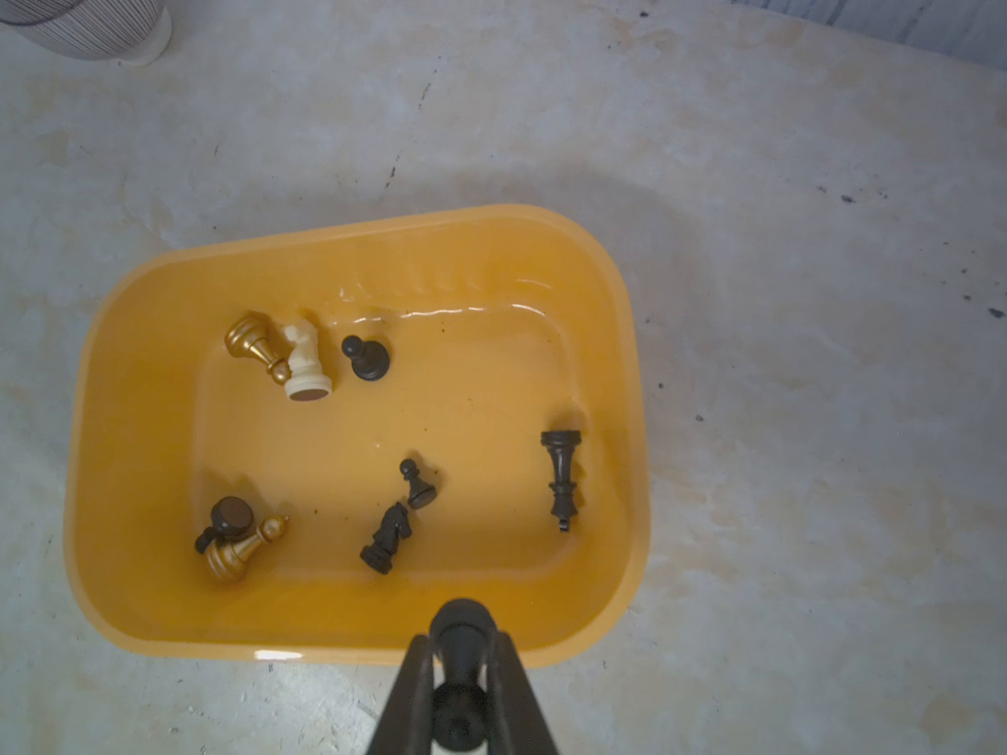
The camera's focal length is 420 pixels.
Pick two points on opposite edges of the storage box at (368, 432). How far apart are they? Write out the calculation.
Actual size ≈ 24.1 cm
Endpoints: (74, 428), (646, 437)
Apparent size = √((646 − 74)² + (437 − 428)²) = 572 px
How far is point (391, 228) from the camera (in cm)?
18.1
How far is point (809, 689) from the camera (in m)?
0.187
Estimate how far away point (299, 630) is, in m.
0.175
